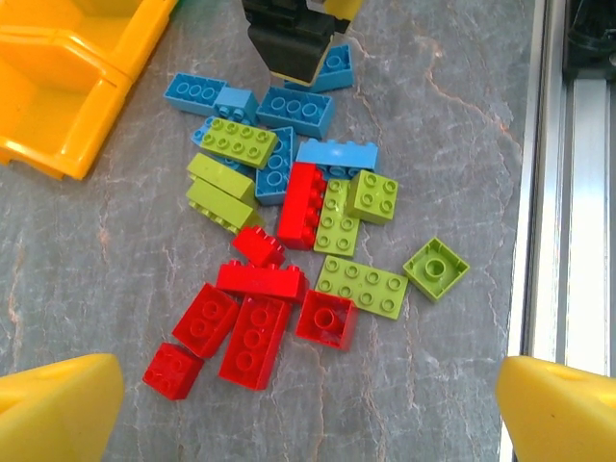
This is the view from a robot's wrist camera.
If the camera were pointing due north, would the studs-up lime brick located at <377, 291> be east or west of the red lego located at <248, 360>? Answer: East.
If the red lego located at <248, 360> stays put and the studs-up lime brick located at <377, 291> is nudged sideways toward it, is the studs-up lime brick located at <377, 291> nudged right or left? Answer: Left.
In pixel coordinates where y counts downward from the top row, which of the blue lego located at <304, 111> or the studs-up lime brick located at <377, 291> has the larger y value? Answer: The studs-up lime brick.
